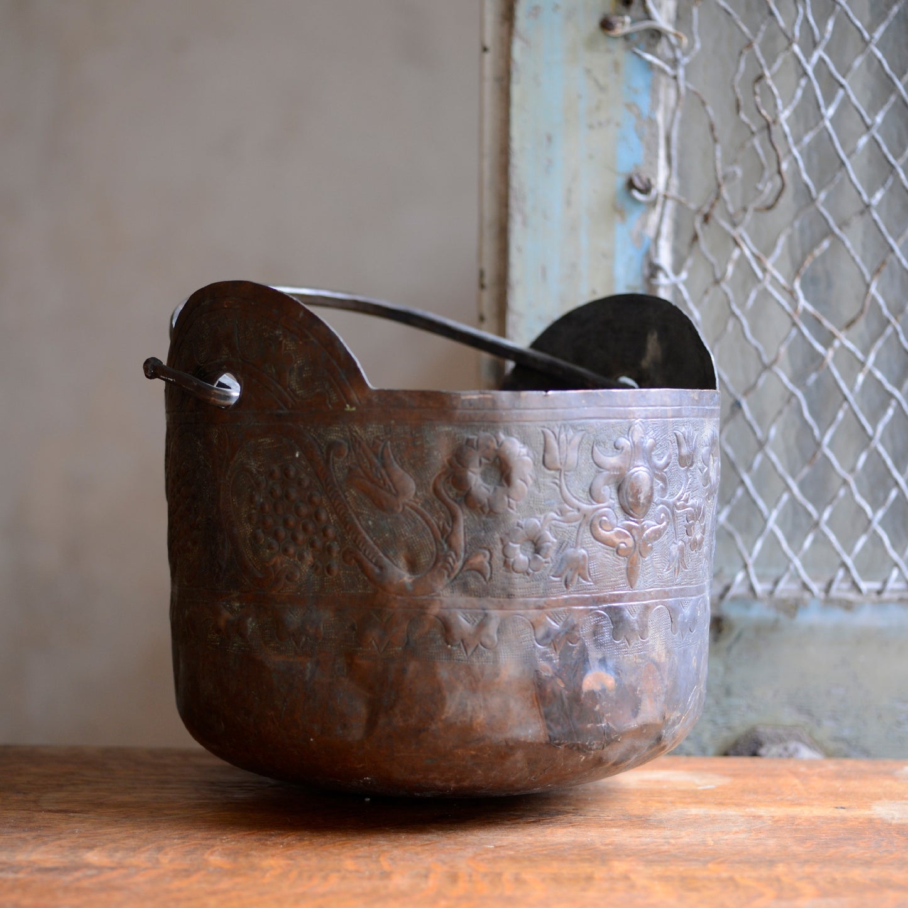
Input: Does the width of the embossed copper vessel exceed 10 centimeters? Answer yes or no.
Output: Yes
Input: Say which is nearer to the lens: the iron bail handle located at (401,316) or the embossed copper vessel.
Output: The embossed copper vessel
